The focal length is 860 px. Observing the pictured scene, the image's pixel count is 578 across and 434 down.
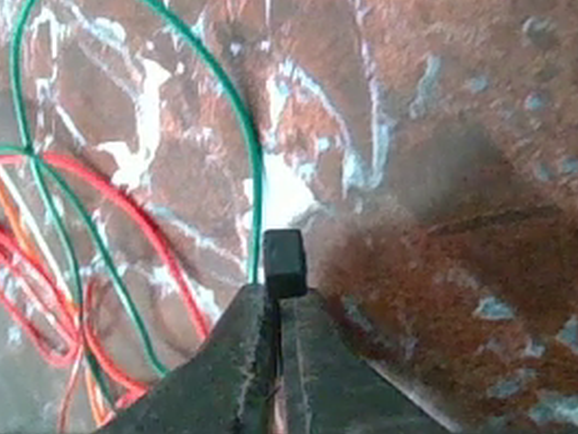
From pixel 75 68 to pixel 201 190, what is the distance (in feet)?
0.157

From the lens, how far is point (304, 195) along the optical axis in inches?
5.60

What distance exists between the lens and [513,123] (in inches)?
4.14

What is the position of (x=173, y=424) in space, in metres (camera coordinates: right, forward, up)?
(-0.011, 0.084, -0.020)

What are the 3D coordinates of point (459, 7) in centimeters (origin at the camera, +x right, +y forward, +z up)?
(2.1, 10.6, 2.6)

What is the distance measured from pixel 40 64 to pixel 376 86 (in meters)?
0.111

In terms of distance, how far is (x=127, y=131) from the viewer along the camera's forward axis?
181 mm

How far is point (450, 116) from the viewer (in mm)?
113

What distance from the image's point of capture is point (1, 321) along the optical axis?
0.971ft

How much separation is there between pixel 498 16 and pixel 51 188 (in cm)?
15.0

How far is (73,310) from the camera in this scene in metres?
0.238

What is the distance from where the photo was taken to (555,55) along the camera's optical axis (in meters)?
0.098

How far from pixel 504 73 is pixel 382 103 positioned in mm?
22

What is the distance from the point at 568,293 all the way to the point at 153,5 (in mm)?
92

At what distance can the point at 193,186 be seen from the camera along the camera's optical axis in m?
0.168

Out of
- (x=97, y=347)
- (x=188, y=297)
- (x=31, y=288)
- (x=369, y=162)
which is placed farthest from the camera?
(x=31, y=288)

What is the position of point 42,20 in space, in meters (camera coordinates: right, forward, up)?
(-0.057, 0.195, 0.045)

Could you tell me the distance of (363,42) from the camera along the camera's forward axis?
120 mm

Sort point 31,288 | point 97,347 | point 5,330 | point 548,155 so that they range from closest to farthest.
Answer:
point 548,155 < point 97,347 < point 31,288 < point 5,330

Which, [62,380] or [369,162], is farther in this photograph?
[62,380]

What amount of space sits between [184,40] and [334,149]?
0.040 m

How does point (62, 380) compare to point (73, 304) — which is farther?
point (62, 380)

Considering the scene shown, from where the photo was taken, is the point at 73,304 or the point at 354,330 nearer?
the point at 354,330
